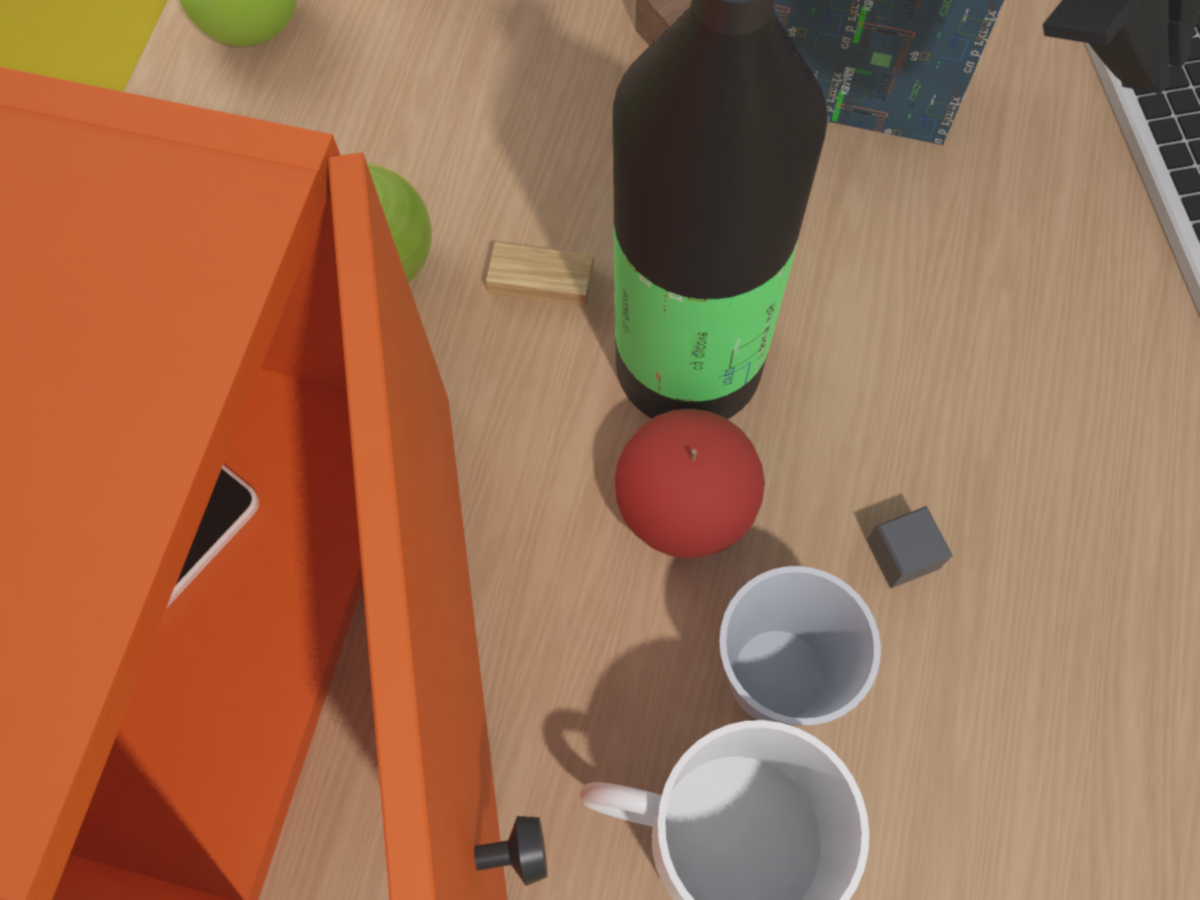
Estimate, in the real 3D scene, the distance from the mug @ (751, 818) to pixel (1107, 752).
Somewhere around 19.0 cm.
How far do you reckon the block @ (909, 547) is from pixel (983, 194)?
Around 25.4 cm.
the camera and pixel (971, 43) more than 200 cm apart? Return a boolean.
false
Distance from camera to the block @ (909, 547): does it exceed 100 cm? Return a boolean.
false
